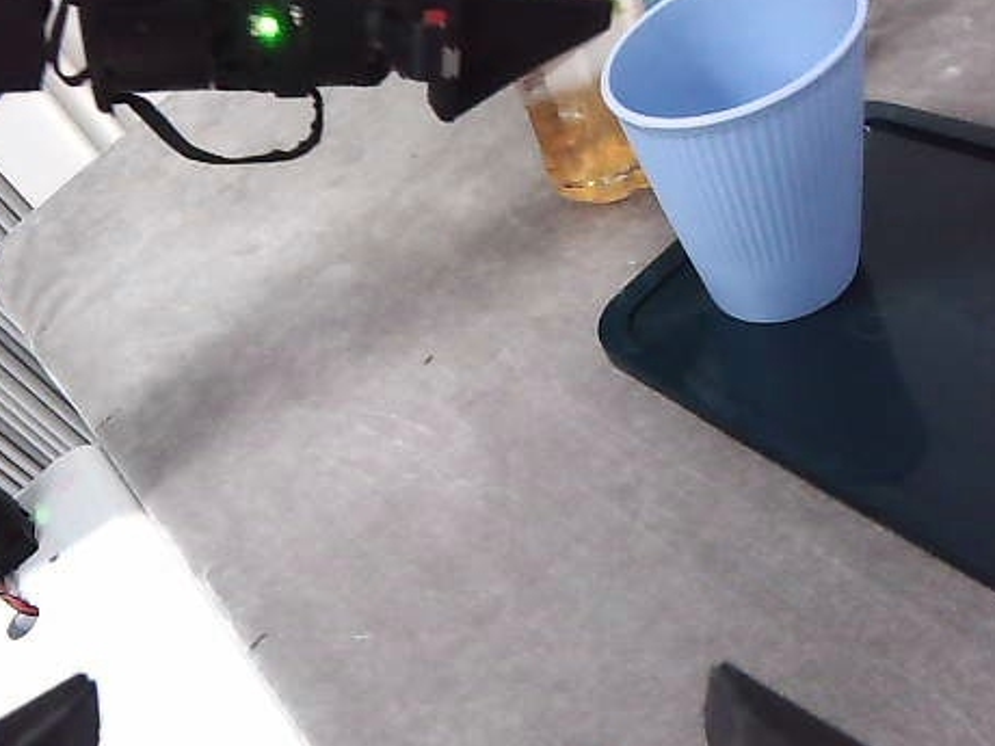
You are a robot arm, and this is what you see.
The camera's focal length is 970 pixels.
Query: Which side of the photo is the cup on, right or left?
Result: right
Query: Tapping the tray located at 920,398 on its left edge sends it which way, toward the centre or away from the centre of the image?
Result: away from the centre
